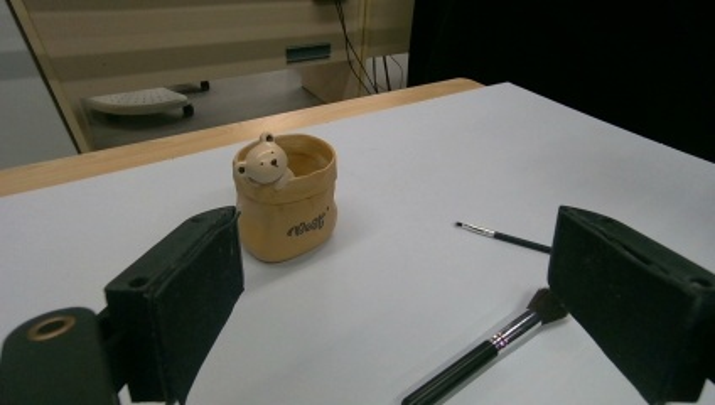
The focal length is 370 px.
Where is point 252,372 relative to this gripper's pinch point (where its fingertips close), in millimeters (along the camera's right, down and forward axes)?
(-75, 98, 112)

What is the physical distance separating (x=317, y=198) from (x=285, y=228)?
33 millimetres

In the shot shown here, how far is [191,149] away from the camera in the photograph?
18.28 inches

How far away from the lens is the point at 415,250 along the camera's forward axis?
31.9 centimetres

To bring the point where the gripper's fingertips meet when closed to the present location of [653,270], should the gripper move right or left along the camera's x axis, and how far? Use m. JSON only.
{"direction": "right", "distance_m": 0.044}

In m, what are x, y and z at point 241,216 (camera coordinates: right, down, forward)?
(-0.091, 0.011, 0.286)

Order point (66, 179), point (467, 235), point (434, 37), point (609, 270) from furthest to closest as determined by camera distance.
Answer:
point (434, 37) → point (66, 179) → point (467, 235) → point (609, 270)

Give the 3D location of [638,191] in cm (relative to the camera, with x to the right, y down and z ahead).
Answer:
(32.3, -1.3, 41.7)

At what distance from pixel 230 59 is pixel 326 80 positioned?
0.688m

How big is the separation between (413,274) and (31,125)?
1.378 meters

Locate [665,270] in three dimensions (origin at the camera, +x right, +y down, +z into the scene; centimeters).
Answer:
(5.5, 1.2, 6.5)

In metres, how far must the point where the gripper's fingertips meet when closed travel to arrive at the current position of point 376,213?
0.244

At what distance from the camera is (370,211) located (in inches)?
14.10

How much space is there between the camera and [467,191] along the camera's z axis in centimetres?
39.7

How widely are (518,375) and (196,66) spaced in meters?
1.458

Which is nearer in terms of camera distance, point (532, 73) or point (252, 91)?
point (532, 73)

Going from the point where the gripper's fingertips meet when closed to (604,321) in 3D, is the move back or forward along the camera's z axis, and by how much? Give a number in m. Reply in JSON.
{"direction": "back", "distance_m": 0.036}

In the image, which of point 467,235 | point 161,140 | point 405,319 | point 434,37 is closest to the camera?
point 405,319

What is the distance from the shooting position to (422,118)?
0.541 metres

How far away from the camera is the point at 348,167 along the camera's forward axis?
0.419 m

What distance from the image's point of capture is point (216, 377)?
222 millimetres

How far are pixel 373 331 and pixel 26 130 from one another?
1.392m

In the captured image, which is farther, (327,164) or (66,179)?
(66,179)

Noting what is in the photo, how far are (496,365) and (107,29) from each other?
141.7 cm

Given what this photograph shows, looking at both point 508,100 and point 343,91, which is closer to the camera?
point 508,100

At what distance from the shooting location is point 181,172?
391mm

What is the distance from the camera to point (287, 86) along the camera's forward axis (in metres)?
2.232
